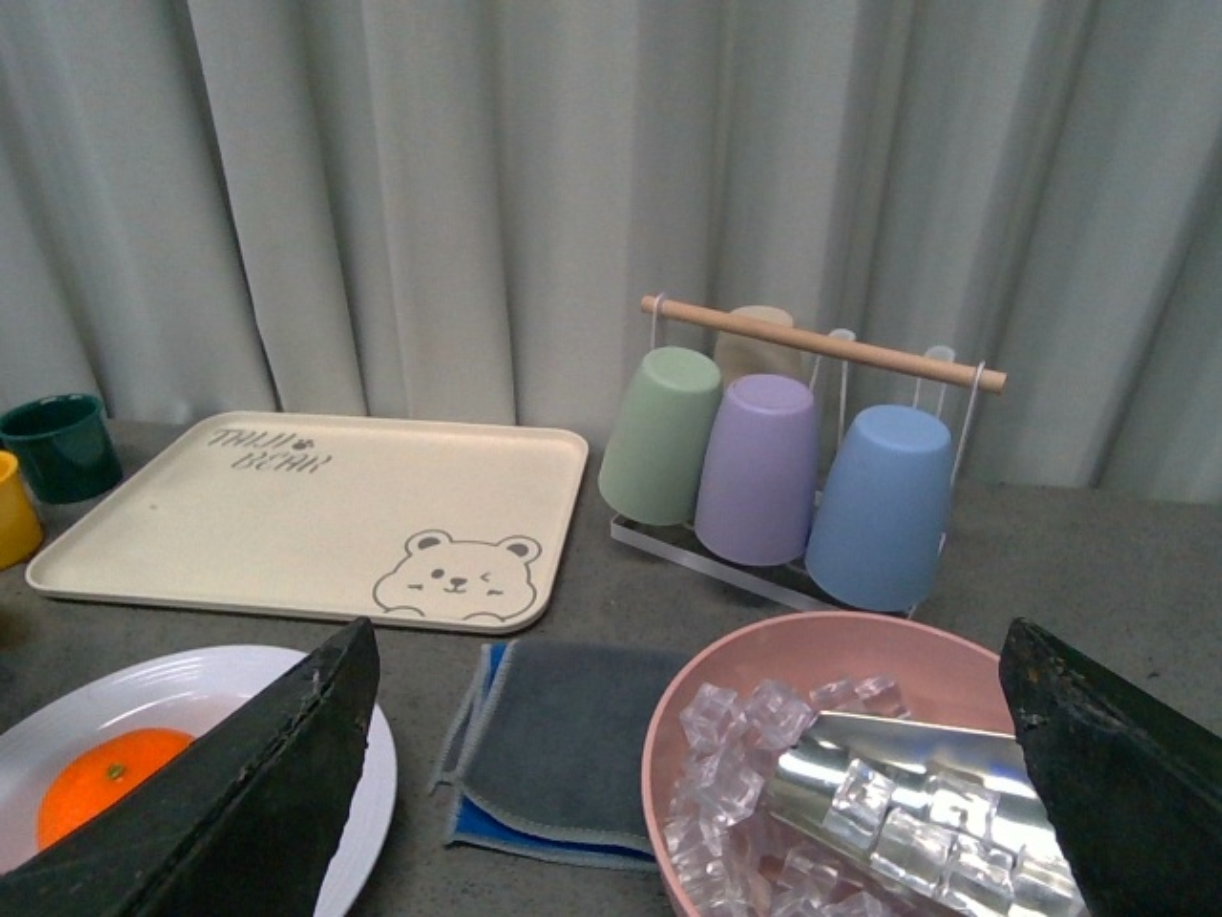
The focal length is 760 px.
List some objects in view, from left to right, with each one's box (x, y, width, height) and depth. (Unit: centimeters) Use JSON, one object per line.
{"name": "white plate", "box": [0, 646, 397, 271], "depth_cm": 43.1}
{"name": "pastel plastic cup", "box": [0, 394, 122, 110], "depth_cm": 62.4}
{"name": "yellow cup", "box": [0, 451, 44, 118], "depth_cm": 57.3}
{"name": "gray curtain", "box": [0, 0, 1222, 502], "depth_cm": 60.5}
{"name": "beige bear tray", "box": [27, 413, 561, 219], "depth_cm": 61.4}
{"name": "orange fruit", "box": [36, 728, 157, 122], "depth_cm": 34.8}
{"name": "dark gray cloth", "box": [435, 640, 252, 229], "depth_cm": 40.9}
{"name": "pastel plastic cup", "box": [598, 346, 124, 179], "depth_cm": 50.8}
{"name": "cup drying rack", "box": [609, 294, 397, 317], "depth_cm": 53.7}
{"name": "pink bowl", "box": [642, 611, 370, 306], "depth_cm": 37.2}
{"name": "clear ice cube", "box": [678, 682, 67, 73], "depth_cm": 34.9}
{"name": "pastel plastic cup", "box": [695, 374, 124, 191], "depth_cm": 46.5}
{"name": "pastel plastic cup", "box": [712, 306, 90, 82], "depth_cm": 56.8}
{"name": "pastel plastic cup", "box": [806, 405, 147, 208], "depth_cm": 43.0}
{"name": "clear ice cube", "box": [823, 758, 72, 92], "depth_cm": 29.9}
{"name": "clear ice cube", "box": [853, 674, 58, 46], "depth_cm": 36.7}
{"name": "clear ice cube", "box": [871, 808, 84, 88], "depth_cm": 28.5}
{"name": "clear ice cube", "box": [924, 770, 77, 71], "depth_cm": 29.9}
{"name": "clear ice cube", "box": [936, 835, 78, 82], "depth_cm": 27.6}

